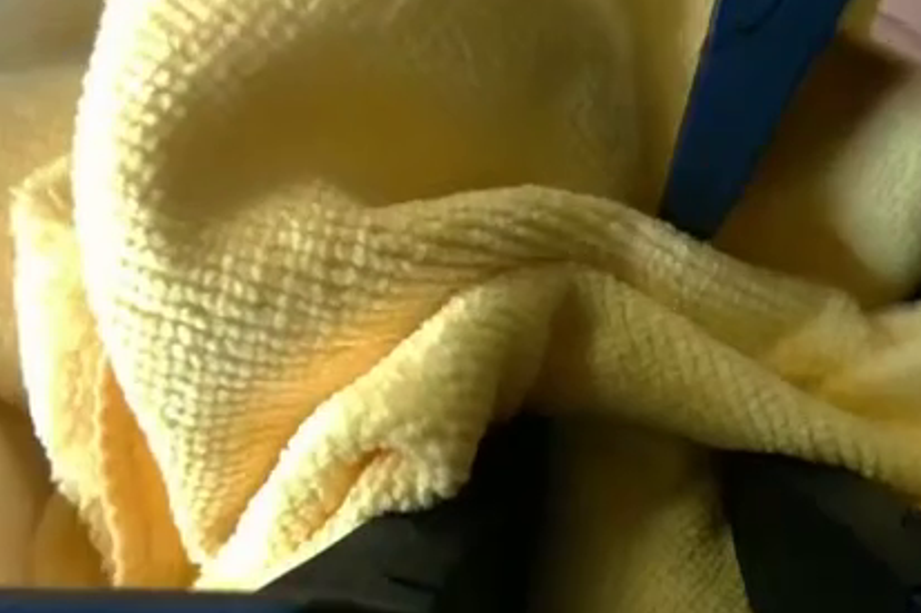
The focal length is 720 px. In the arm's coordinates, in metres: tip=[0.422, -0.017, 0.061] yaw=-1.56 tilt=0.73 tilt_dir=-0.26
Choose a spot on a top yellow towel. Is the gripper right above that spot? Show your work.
Top yellow towel: at (621, 400)
Going straight down, the gripper lands at: (639, 451)
Error right in the picture ≈ -0.009 m
Error up in the picture ≈ 0.002 m
Picture right, in the arm's axes = (cos(yaw), sin(yaw)) = (cos(-1.56), sin(-1.56)) = (0.011, -1.000)
Picture up, in the arm's axes = (-sin(yaw), cos(yaw)) = (1.000, 0.011)
Move = error right × picture right + error up × picture up = -0.009 × (0.011, -1.000) + 0.002 × (1.000, 0.011) = (0.002, 0.009) m
New position = tip + move = (0.422, -0.017) + (0.002, 0.009) = (0.424, -0.008) m
Distance to move = √(0.002² + 0.009²) = 0.009 m
Lined up (within 0.02 m)? 0.009 < 0.02, so yes
